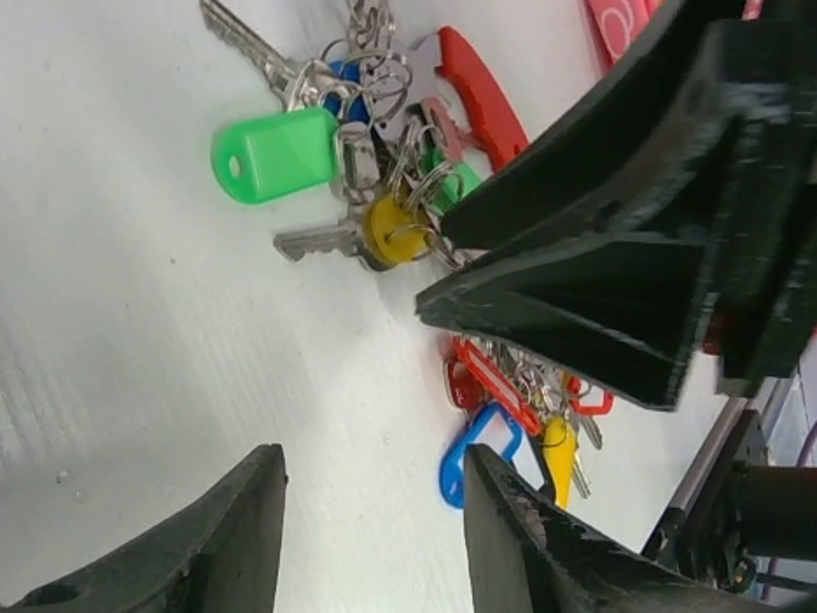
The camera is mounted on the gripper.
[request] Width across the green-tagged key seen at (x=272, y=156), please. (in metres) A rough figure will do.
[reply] It's about 0.02m across.
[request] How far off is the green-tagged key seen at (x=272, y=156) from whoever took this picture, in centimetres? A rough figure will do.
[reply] Depth: 19cm.
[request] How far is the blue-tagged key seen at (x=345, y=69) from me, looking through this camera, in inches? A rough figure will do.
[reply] Around 9in.
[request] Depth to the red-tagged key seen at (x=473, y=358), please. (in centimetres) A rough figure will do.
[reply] 25cm.
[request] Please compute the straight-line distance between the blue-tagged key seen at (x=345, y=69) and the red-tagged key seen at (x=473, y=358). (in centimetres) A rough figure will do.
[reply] Approximately 11cm.
